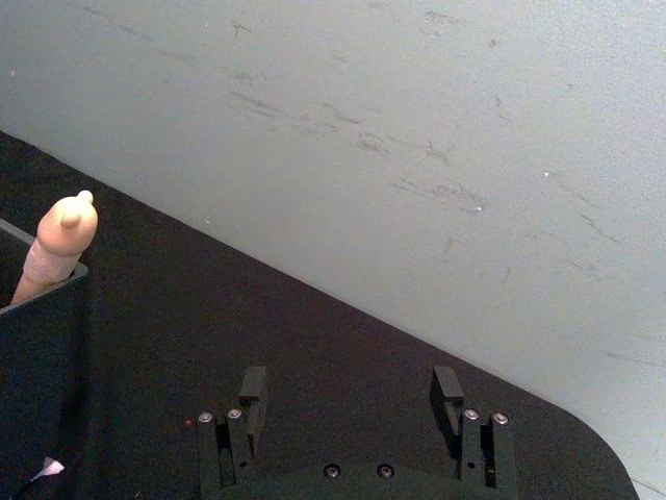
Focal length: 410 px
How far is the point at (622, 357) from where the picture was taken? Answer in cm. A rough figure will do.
Somewhere near 39 centimeters.
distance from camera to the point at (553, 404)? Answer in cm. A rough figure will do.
The camera is 40 centimeters from the point at (553, 404).
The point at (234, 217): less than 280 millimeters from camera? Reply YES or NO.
NO
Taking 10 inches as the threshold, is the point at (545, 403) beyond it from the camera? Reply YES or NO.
YES
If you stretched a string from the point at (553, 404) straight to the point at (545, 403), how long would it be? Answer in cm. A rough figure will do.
Best guess: 1 centimeter.
